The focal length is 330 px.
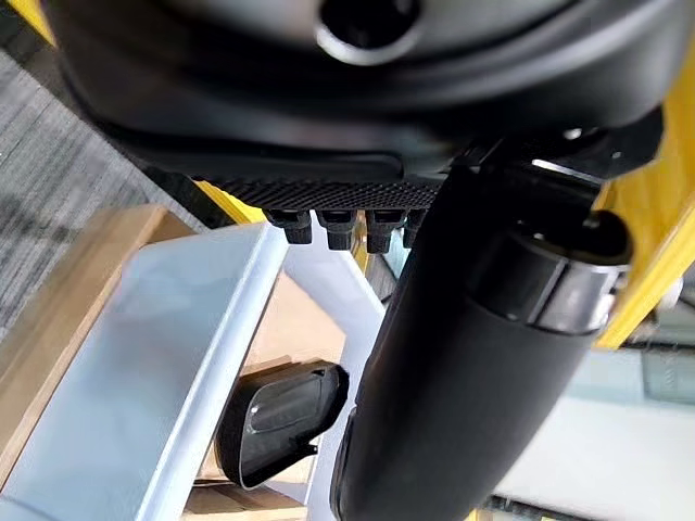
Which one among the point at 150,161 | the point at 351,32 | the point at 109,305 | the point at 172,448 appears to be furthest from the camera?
the point at 109,305

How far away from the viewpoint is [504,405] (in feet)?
0.20

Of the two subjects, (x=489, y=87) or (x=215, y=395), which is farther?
(x=215, y=395)

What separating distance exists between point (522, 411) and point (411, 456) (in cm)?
2.5

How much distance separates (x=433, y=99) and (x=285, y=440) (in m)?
0.54

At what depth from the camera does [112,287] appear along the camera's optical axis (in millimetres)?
431

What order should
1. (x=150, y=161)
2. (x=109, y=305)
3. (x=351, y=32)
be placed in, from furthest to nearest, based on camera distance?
1. (x=109, y=305)
2. (x=150, y=161)
3. (x=351, y=32)

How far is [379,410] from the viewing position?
0.233 feet

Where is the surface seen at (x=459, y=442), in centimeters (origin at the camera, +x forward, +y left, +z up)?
(6.6, -2.0, -3.4)

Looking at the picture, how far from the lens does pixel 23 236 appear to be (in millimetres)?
540

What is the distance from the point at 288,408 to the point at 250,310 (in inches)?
9.50

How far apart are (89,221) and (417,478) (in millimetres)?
685

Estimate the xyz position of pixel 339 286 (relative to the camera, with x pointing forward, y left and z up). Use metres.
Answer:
(0.592, 0.040, -0.021)

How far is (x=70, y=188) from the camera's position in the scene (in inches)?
23.46

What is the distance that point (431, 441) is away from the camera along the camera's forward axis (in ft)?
0.22

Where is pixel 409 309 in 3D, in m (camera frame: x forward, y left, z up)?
(0.064, -0.009, -0.007)

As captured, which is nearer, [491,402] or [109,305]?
[491,402]

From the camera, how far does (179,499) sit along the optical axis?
0.867ft

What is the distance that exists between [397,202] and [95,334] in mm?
456

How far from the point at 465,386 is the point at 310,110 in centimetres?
5.4

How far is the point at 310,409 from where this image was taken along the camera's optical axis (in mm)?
536

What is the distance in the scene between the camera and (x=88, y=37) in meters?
0.04

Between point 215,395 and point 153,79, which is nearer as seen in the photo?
point 153,79
